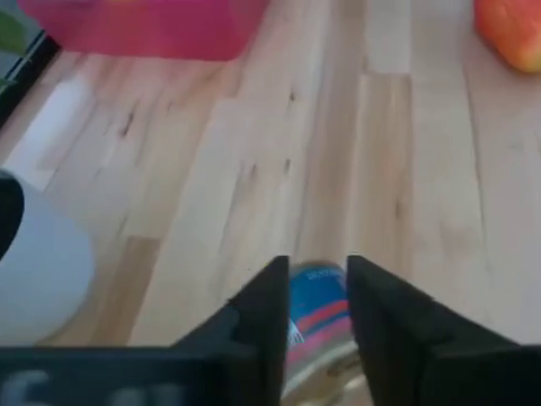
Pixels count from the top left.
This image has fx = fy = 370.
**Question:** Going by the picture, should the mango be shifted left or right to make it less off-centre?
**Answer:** left

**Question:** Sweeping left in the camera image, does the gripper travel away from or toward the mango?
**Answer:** away from

